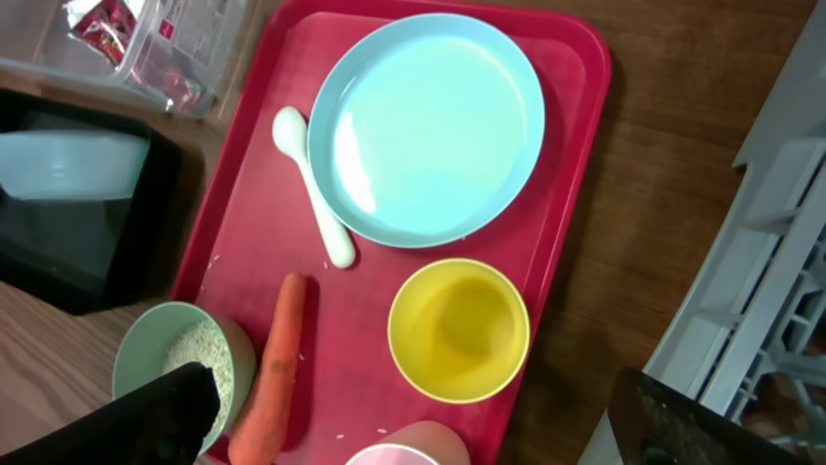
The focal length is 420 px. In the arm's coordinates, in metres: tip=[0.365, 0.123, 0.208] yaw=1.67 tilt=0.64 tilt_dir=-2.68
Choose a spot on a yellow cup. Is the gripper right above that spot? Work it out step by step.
Yellow cup: at (457, 327)
Spot straight below the gripper: (484, 330)
Gap right in the image ≈ -0.018 m
Gap up in the image ≈ 0.002 m
Image right, in the arm's axes = (cos(yaw), sin(yaw)) = (cos(1.67), sin(1.67)) = (-0.099, 0.995)
Image up, in the arm's axes = (-sin(yaw), cos(yaw)) = (-0.995, -0.099)
Move = gap right · image right + gap up · image up = -0.018 · (-0.099, 0.995) + 0.002 · (-0.995, -0.099) = (0.000, -0.018) m
Goal = tip + move = (0.365, 0.123) + (0.000, -0.018) = (0.365, 0.105) m
Distance to move = √(0.000² + (-0.018)²) = 0.018 m
Lined up (within 0.02 m)? 0.018 < 0.02, so yes
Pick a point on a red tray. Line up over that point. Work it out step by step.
Red tray: at (256, 239)
Spot straight below the gripper: (484, 330)
Gap right in the image ≈ -0.197 m
Gap up in the image ≈ 0.072 m
Image right, in the arm's axes = (cos(yaw), sin(yaw)) = (cos(1.67), sin(1.67)) = (-0.099, 0.995)
Image up, in the arm's axes = (-sin(yaw), cos(yaw)) = (-0.995, -0.099)
Move = gap right · image right + gap up · image up = -0.197 · (-0.099, 0.995) + 0.072 · (-0.995, -0.099) = (-0.052, -0.203) m
Goal = tip + move = (0.365, 0.123) + (-0.052, -0.203) = (0.313, -0.080) m
Distance to move = √((-0.052)² + (-0.203)²) = 0.210 m
Lined up to begin with (within 0.02 m)? 0.210 ≥ 0.02, so no
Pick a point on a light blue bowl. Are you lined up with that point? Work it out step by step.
Light blue bowl: at (426, 134)
Spot straight below the gripper: (484, 330)
Gap right in the image ≈ -0.042 m
Gap up in the image ≈ 0.149 m
Image right, in the arm's axes = (cos(yaw), sin(yaw)) = (cos(1.67), sin(1.67)) = (-0.099, 0.995)
Image up, in the arm's axes = (-sin(yaw), cos(yaw)) = (-0.995, -0.099)
Move = gap right · image right + gap up · image up = -0.042 · (-0.099, 0.995) + 0.149 · (-0.995, -0.099) = (-0.144, -0.057) m
Goal = tip + move = (0.365, 0.123) + (-0.144, -0.057) = (0.221, 0.066) m
Distance to move = √((-0.144)² + (-0.057)²) = 0.155 m
Lined up (within 0.02 m)? 0.155 ≥ 0.02, so no
